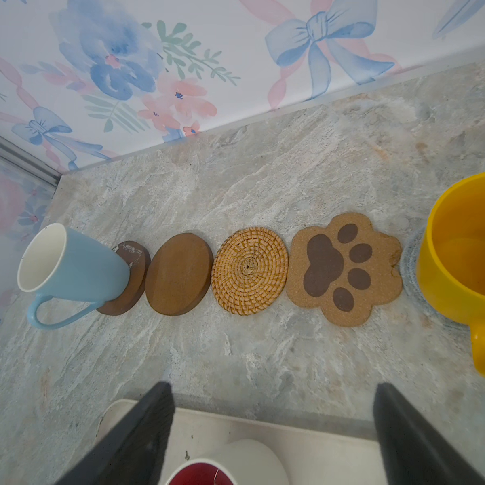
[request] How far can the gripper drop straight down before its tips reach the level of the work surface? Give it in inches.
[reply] I'd estimate 7.6 inches.
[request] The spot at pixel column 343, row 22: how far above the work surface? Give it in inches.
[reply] Its height is 2.7 inches.
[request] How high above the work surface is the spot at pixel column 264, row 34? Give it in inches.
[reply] It's 3.5 inches up.
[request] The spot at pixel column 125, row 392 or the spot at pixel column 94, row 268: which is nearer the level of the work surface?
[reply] The spot at pixel column 125, row 392 is lower.
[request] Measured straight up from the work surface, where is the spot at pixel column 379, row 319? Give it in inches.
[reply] It's 0.0 inches up.
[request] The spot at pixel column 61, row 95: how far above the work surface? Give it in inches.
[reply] It's 4.9 inches up.
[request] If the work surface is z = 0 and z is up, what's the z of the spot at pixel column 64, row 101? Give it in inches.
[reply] It's 4.5 inches up.
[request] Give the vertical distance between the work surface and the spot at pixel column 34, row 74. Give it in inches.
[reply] Its height is 6.5 inches.
